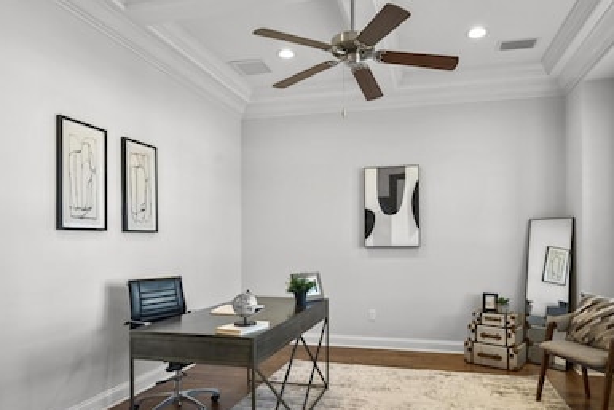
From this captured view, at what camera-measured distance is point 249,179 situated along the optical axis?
5455 mm

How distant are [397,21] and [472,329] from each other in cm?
311

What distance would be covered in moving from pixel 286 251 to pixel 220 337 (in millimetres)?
3093

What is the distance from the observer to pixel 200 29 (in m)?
3.85

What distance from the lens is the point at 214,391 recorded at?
326cm

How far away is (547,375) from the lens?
3710 mm

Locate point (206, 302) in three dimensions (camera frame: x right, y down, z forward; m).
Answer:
(-1.03, 1.03, 4.57)

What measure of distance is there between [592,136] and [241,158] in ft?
12.4

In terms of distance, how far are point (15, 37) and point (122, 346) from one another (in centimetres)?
218

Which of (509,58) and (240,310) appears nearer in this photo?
(240,310)

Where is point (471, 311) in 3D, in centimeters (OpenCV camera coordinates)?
(180, 117, 457)

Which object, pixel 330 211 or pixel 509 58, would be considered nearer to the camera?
pixel 509 58

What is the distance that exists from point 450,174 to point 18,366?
411 cm

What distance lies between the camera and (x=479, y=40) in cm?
390

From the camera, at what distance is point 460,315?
4606mm

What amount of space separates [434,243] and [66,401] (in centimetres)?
363

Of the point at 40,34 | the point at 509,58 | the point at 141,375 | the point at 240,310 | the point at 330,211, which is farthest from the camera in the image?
the point at 330,211

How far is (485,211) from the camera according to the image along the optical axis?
463 centimetres

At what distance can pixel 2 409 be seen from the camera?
249 cm

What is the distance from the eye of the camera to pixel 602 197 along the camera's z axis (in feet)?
12.8

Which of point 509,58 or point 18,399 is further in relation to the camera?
point 509,58

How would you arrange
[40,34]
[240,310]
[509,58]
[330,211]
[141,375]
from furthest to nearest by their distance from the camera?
1. [330,211]
2. [509,58]
3. [141,375]
4. [40,34]
5. [240,310]

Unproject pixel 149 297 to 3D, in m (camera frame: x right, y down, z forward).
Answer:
(-1.15, 0.70, 3.27)
